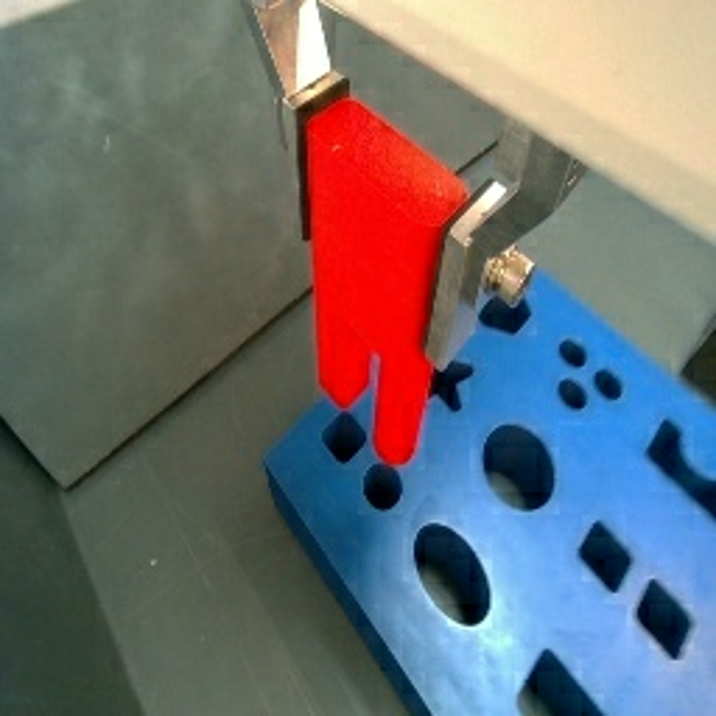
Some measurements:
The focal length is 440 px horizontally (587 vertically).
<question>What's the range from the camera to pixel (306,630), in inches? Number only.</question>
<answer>10.5</answer>
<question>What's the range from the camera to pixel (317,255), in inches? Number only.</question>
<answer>6.1</answer>
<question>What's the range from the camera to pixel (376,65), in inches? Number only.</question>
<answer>15.9</answer>
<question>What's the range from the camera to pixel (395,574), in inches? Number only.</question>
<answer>9.2</answer>
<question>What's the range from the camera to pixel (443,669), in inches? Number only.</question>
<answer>8.4</answer>
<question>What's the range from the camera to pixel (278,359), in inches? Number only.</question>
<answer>14.2</answer>
